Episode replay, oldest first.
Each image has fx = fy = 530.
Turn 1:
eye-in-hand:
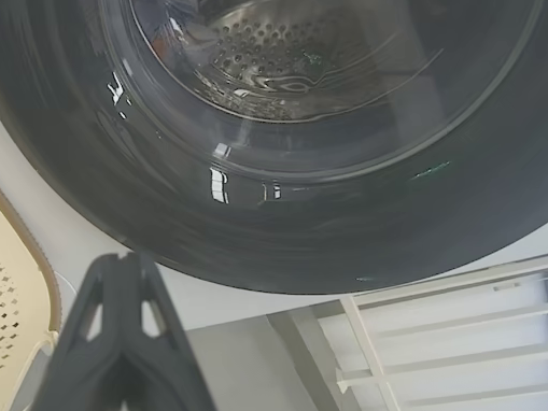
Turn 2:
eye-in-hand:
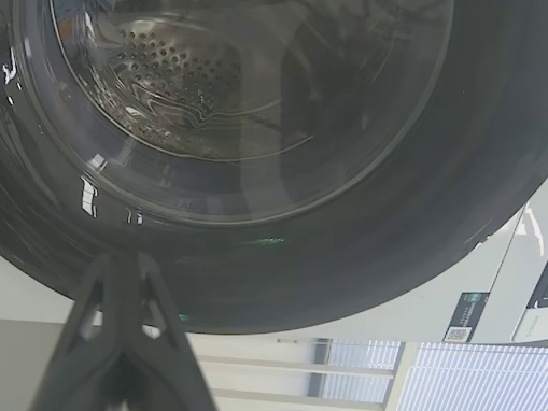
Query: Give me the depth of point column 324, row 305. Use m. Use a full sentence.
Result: The distance between the lens and point column 324, row 305 is 0.417 metres.
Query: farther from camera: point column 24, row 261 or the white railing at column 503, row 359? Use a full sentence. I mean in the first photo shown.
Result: Out of point column 24, row 261 and the white railing at column 503, row 359, the one further from the camera is the white railing at column 503, row 359.
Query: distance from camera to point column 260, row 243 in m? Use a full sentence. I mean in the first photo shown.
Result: Judging by eye, point column 260, row 243 is 0.425 metres from the camera.
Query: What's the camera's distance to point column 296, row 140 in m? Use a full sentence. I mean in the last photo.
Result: The estimated depth of point column 296, row 140 from the camera is 0.405 metres.
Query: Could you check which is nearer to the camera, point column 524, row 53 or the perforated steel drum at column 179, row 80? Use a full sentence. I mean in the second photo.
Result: Between point column 524, row 53 and the perforated steel drum at column 179, row 80, the one more in the foreground is point column 524, row 53.
